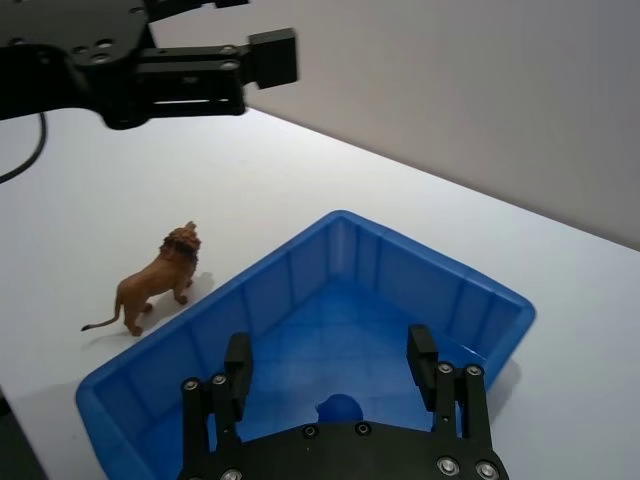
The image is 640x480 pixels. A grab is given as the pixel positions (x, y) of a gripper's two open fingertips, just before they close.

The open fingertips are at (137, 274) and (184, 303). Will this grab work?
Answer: Yes

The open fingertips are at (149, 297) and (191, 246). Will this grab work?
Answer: No

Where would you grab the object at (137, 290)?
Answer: [[103, 302], [150, 332]]

